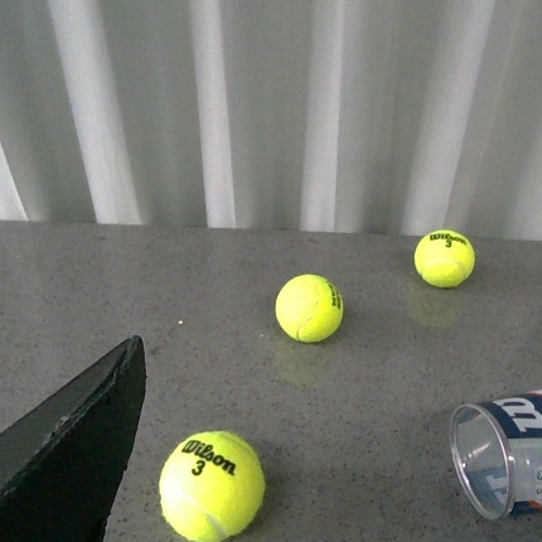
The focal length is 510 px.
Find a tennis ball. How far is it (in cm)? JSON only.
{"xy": [213, 479], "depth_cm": 30.9}
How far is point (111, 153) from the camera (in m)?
0.63
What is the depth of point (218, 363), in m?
0.48
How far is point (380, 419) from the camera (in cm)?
43.0
